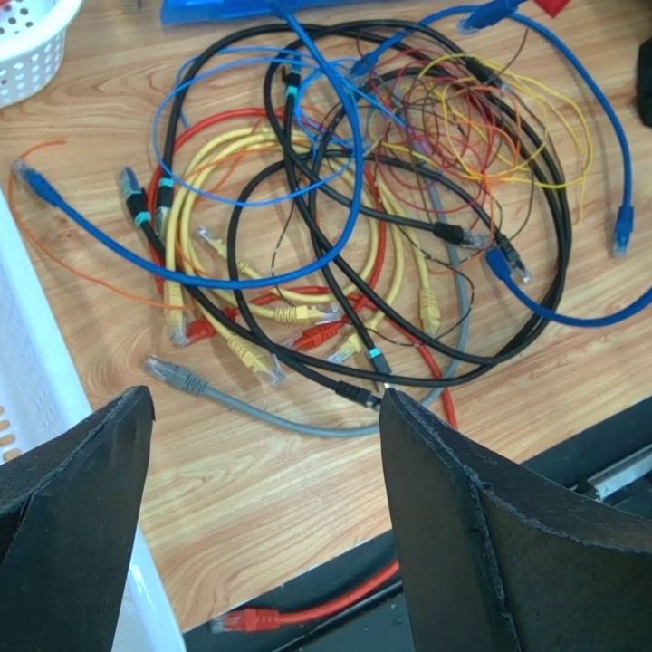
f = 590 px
Query: Distance from the jaw tips to the white basket at pixel (1, 64) along the approach axis?
[A] 251 mm [B] 360 mm
Result: [A] 251 mm
Query: Fingertips to the yellow plug at pixel (427, 300): how far?
[A] 157 mm [B] 317 mm
Result: [B] 317 mm
Query: Am I to the right of the white basket at pixel (1, 64), meaning I should slide left?
[A] Yes [B] No
Result: [A] Yes
